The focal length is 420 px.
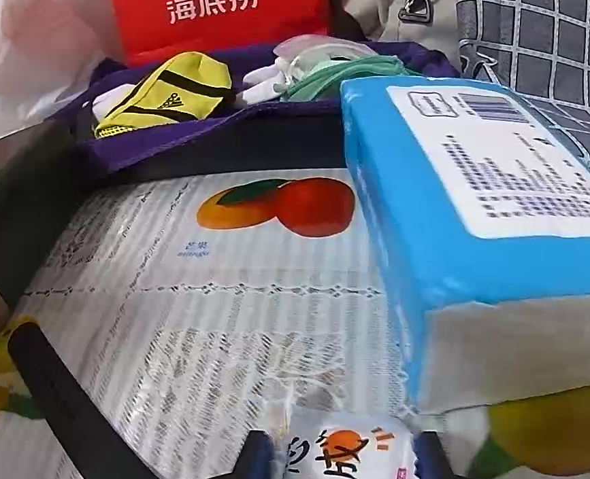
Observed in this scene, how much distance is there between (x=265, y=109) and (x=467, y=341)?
0.172 metres

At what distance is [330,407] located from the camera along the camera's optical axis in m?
0.129

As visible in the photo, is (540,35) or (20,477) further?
(540,35)

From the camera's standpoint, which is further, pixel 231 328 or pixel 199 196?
pixel 199 196

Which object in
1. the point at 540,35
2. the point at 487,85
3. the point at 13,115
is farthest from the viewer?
the point at 13,115

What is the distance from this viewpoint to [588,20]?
0.926 feet

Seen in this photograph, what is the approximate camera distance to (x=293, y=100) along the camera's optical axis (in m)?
0.227

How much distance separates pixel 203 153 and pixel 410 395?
18.4 cm

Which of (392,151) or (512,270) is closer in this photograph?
(512,270)

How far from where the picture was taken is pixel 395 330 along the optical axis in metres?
0.150

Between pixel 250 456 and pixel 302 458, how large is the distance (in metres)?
0.018

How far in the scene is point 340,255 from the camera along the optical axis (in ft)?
0.618

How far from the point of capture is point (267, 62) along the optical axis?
400 mm

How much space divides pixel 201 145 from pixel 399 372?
0.173m

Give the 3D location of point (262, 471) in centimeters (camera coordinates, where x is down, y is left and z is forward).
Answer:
(5.7, 0.9, 9.3)

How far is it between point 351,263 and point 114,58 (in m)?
0.430

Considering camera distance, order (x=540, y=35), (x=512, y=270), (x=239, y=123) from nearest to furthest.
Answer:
(x=512, y=270), (x=239, y=123), (x=540, y=35)

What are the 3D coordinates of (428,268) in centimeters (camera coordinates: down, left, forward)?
(0.6, -3.1, 9.6)

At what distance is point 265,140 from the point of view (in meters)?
0.240

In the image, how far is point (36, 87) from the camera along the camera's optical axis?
382 mm

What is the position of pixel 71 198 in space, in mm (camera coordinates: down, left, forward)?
(-34, 145, 246)

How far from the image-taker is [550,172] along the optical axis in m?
0.125

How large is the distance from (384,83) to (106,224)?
17.2 cm
